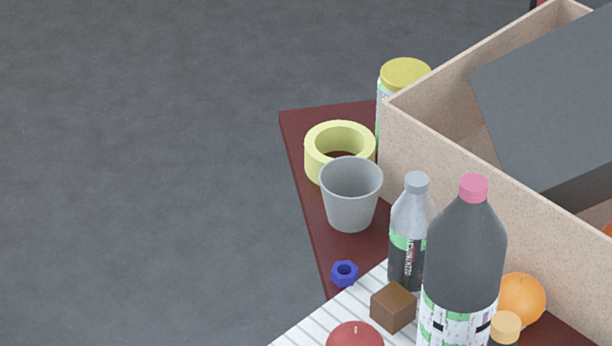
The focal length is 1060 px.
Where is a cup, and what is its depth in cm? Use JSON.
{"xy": [350, 184], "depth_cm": 151.7}
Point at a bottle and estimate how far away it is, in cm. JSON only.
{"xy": [462, 269], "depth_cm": 112.7}
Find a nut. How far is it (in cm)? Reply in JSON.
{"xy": [346, 269], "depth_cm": 142.7}
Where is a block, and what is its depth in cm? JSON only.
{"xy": [392, 307], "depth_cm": 132.8}
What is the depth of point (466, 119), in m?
1.616
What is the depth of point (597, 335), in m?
1.327
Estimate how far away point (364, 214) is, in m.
1.464
